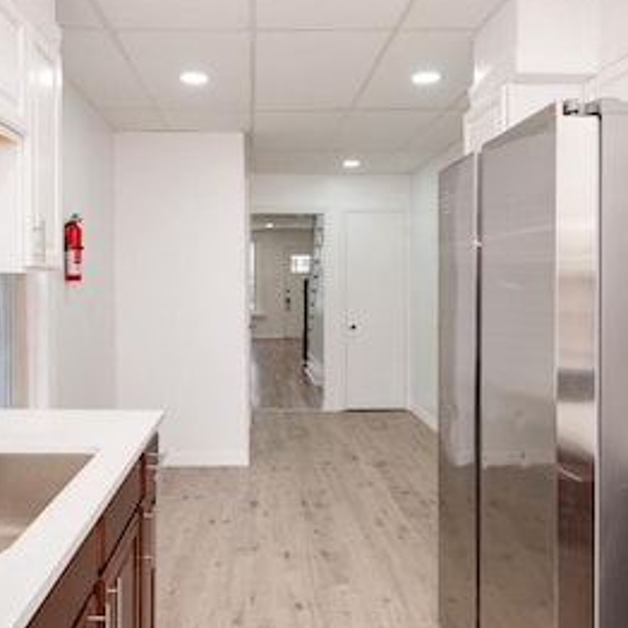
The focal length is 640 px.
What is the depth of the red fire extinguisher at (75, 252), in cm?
324.8
